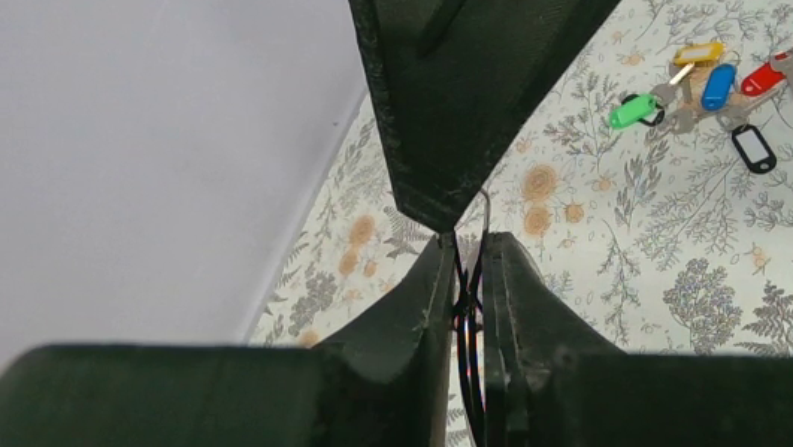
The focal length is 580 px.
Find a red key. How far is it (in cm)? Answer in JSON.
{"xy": [765, 76], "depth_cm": 49.2}
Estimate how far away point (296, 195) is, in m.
0.788
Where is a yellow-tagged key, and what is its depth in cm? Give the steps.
Location: (705, 51)
Edge pixels: (673, 59), (723, 49)
Apparent span = sqrt((723 - 673)^2 + (59 - 49)^2) = 51 px
True span: about 4.4 cm
Depth = focal length * true span / apparent span = 580 * 4.4 / 51 = 50.0 cm
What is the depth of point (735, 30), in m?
0.531
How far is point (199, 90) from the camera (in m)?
0.676
